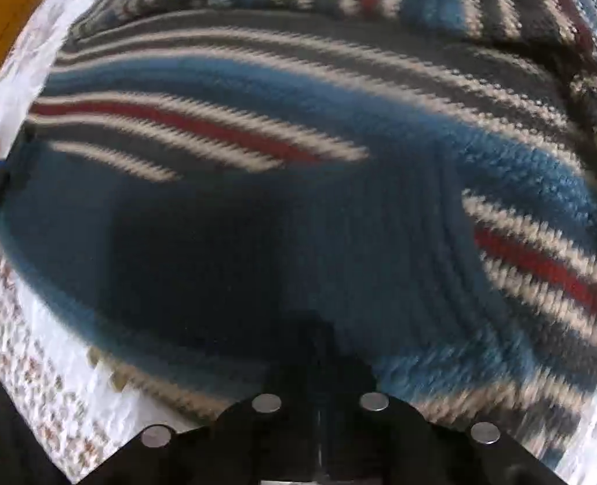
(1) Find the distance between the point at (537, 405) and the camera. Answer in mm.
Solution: It's about 108 mm away.
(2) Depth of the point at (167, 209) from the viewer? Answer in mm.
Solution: 191 mm.
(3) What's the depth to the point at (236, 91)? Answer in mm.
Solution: 194 mm or so.
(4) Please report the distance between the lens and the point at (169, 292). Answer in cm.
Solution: Roughly 17.9 cm.
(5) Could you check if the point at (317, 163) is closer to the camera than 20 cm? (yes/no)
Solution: Yes
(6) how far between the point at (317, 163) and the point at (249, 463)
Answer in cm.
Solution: They're about 13.3 cm apart.
